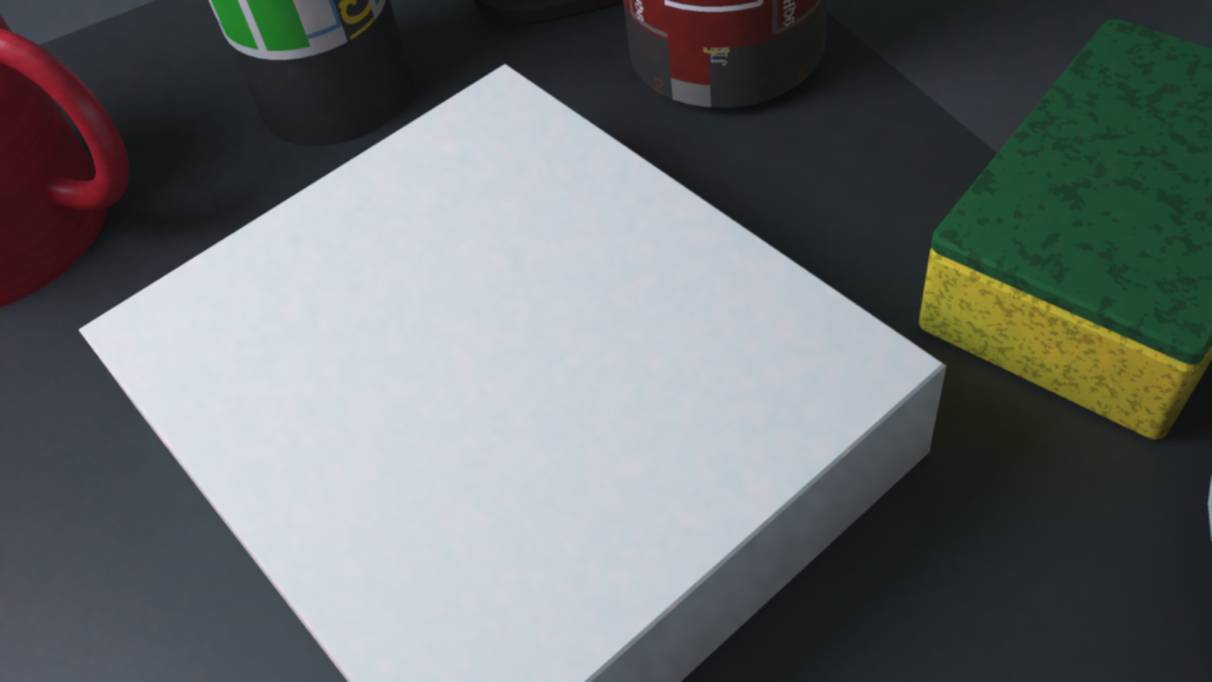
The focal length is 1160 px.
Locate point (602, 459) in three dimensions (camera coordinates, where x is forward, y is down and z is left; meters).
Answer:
(0.281, 0.029, 0.001)

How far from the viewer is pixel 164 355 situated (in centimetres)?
31.8

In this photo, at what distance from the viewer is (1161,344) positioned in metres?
0.287

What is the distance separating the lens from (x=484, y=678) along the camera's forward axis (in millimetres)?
250

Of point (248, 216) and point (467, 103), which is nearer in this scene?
point (467, 103)

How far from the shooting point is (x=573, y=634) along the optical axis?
0.254 metres

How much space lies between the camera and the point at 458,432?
291 millimetres

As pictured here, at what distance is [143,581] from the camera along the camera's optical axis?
12.68 inches

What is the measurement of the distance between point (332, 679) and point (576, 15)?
0.279 metres

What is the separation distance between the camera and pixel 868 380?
287 mm

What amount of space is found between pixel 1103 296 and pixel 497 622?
17.3 cm

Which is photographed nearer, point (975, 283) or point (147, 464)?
point (975, 283)

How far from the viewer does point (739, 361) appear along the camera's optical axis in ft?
0.968

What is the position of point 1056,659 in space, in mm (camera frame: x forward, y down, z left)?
(280, 77, -109)

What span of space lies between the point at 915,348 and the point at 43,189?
286mm

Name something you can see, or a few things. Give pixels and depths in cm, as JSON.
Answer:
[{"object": "sponge", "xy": [1093, 235], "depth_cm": 30.9}]

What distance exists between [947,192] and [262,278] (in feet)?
0.717

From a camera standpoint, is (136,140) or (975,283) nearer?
(975,283)
